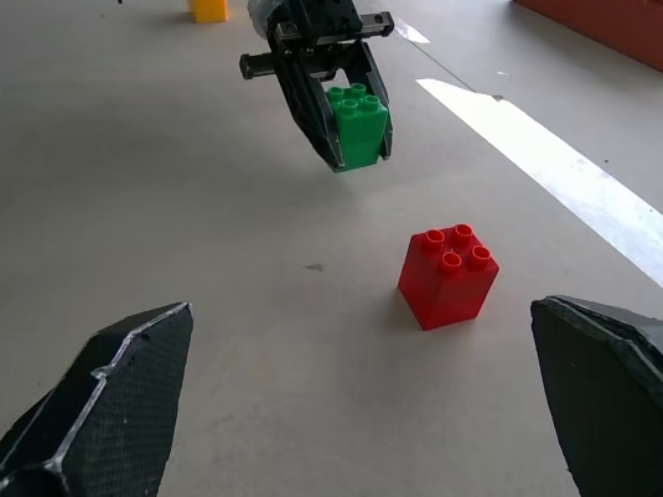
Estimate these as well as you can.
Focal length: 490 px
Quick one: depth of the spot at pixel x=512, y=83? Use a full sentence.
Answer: From the viewpoint of this photo, the spot at pixel x=512, y=83 is 42cm away.
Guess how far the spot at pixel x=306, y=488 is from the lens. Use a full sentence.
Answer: Seen from the camera, the spot at pixel x=306, y=488 lies at a depth of 18cm.
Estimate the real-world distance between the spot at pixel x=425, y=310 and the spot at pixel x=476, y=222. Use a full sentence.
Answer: Taking depth into account, the spot at pixel x=425, y=310 and the spot at pixel x=476, y=222 are 9cm apart.
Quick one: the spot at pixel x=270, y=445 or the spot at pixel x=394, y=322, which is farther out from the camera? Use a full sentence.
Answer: As for the spot at pixel x=394, y=322 and the spot at pixel x=270, y=445, the farther away is the spot at pixel x=394, y=322.
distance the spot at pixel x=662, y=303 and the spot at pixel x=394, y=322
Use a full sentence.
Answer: Going straight from the spot at pixel x=662, y=303 to the spot at pixel x=394, y=322 covers 14cm.
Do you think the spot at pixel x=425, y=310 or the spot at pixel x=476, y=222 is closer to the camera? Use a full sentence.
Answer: Between the spot at pixel x=425, y=310 and the spot at pixel x=476, y=222, the one more in the foreground is the spot at pixel x=425, y=310.
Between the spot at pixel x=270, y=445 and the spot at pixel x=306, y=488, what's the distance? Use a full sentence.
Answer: distance from the spot at pixel x=270, y=445 to the spot at pixel x=306, y=488 is roughly 2cm
